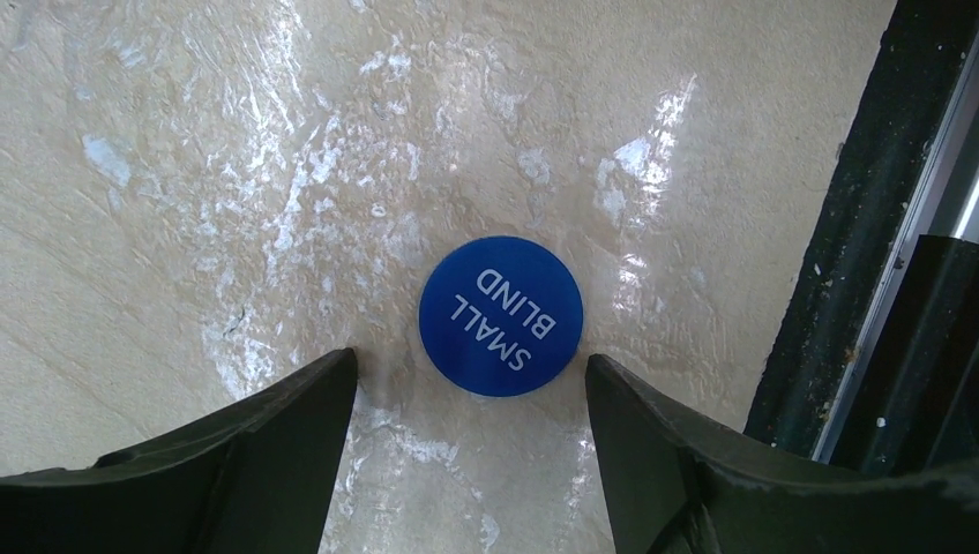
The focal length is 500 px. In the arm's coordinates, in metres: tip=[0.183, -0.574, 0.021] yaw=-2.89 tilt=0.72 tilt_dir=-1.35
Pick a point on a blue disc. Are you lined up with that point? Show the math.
Blue disc: at (501, 312)
Spot straight below the gripper: (471, 359)
Error right in the image ≈ 0.009 m
Error up in the image ≈ 0.015 m
Image right, in the arm's axes = (cos(yaw), sin(yaw)) = (cos(-2.89), sin(-2.89)) = (-0.969, -0.249)
Image up, in the arm's axes = (-sin(yaw), cos(yaw)) = (0.249, -0.969)
Move = error right · image right + error up · image up = 0.009 · (-0.969, -0.249) + 0.015 · (0.249, -0.969) = (-0.005, -0.017) m
New position = tip + move = (0.183, -0.574) + (-0.005, -0.017) = (0.178, -0.591) m
Length of the move = √((-0.005)² + (-0.017)²) = 0.018 m
Lined up (within 0.02 m)? 0.018 < 0.02, so yes
